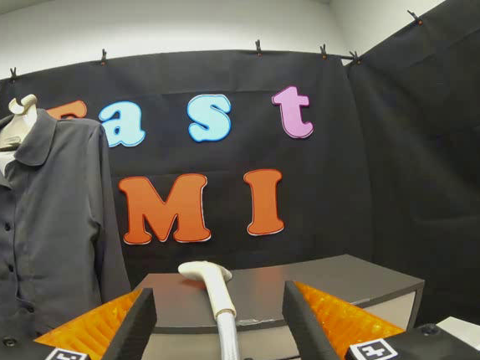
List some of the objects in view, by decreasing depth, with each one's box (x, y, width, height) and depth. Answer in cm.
- pink letter: [272, 85, 42, 54], 129.0 cm
- light blue letter: [187, 95, 44, 47], 123.8 cm
- orange letter: [243, 169, 41, 67], 121.2 cm
- orange letter: [47, 100, 40, 20], 119.3 cm
- light blue letter: [99, 101, 47, 46], 118.7 cm
- orange letter: [118, 174, 93, 70], 116.4 cm

